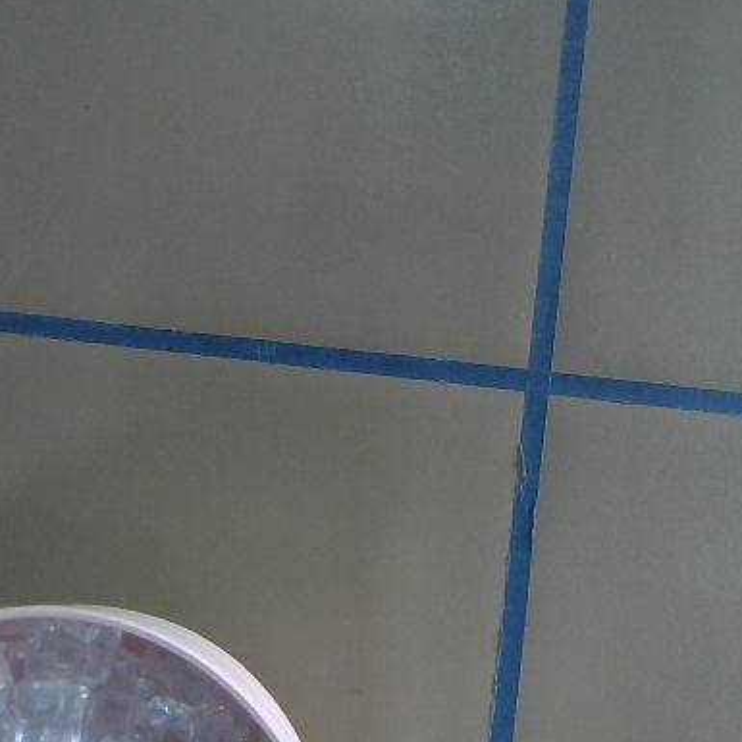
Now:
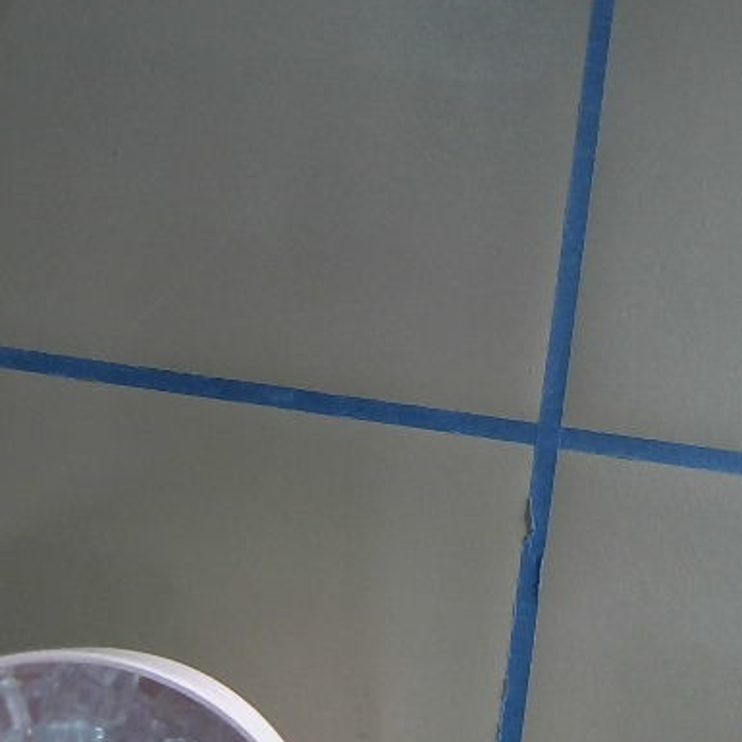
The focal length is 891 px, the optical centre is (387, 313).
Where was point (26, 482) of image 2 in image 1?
[7, 445]
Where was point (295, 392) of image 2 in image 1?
[278, 345]
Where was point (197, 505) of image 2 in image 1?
[182, 463]
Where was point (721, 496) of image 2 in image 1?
[718, 438]
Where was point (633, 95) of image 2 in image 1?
[618, 28]
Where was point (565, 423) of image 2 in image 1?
[555, 368]
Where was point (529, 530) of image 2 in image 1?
[521, 479]
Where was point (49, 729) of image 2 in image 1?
[31, 688]
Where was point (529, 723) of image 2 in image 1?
[525, 674]
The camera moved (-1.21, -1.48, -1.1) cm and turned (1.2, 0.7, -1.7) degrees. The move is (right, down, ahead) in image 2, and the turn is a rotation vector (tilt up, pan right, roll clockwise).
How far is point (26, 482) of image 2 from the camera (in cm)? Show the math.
Match in image 1: (7, 445)
Lens distortion: small
Corrected for the turn = (7, 445) rotated by (-1.2, -0.7, 1.7) degrees = (-11, 453)
Parallax in x = -11 − 26 = -37 px
Pixels from centre = -11 − 387 = -398 px
Depth = (focal length × move right − pixels from centre × move ahead) ÷ parallax = (891 × (-1.21) − (-398) × (-1.1)) ÷ (-37) = (-1078.11 − 437.8) ÷ (-37) = -1515.91 ÷ (-37) = 41.0 cm
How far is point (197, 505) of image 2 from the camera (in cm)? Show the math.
Match in image 1: (182, 463)
Lens distortion: small
Corrected for the turn = (182, 463) rotated by (-1.2, -0.7, 1.7) degrees = (165, 476)
Parallax in x = 165 − 197 = -32 px
Pixels from centre = 165 − 387 = -222 px
Depth = (focal length × move right − pixels from centre × move ahead) ÷ parallax = (891 × (-1.21) − (-222) × (-1.1)) ÷ (-32) = (-1078.11 − 244.2) ÷ (-32) = -1322.31 ÷ (-32) = 41.3 cm
